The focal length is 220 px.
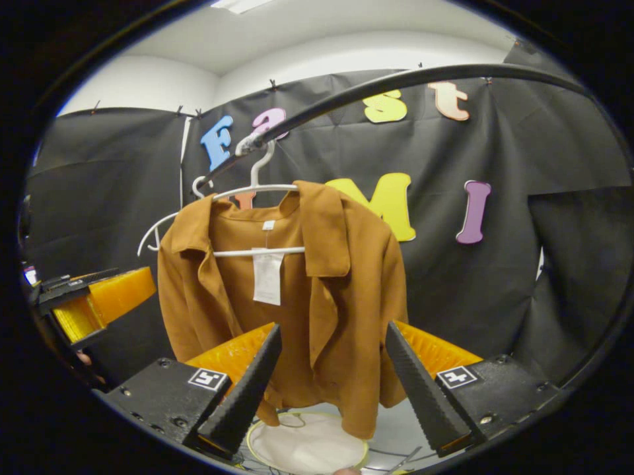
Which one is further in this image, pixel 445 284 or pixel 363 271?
pixel 445 284

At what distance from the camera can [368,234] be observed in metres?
0.271

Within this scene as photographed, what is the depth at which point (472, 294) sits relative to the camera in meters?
0.791

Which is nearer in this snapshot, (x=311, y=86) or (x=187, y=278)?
(x=187, y=278)

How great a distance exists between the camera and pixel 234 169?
869mm

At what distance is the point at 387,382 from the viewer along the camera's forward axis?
0.274 meters

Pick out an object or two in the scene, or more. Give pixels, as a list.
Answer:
- hamper (304,444)

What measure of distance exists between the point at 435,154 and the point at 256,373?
100.8 cm

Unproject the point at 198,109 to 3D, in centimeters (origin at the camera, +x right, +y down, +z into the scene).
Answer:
(-70.4, -84.4, 86.5)

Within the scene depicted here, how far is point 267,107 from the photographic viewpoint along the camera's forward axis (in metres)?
0.897

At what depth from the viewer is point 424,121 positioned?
2.512ft

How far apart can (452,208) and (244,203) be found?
0.942 m

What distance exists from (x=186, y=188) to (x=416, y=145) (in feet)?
3.898

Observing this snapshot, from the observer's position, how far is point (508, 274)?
2.378 ft

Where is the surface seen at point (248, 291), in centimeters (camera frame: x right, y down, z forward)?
(-10.6, 9.4, 30.6)

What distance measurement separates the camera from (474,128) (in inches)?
27.51

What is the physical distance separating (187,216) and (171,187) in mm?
896
